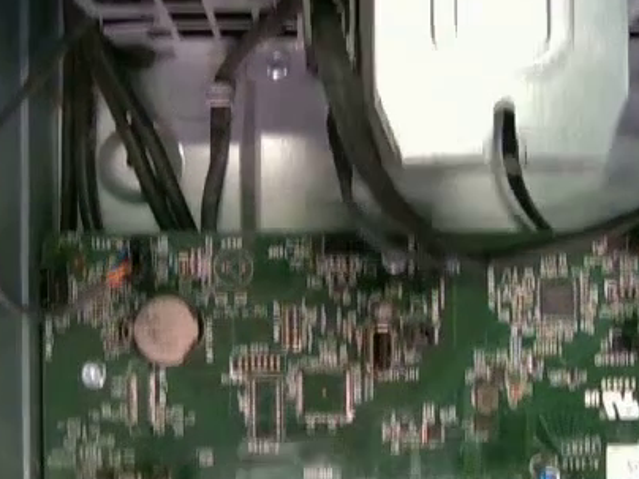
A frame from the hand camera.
What distance is point (402, 445) from the camera at? Report lengths in m. Answer in JSON.

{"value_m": 0.196}

Report the depth value at point (124, 231). Report lengths in m. Answer in JSON.

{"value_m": 0.212}

Point to the green circuit board, then give the depth in m. Answer in JSON.

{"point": [323, 381], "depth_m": 0.196}

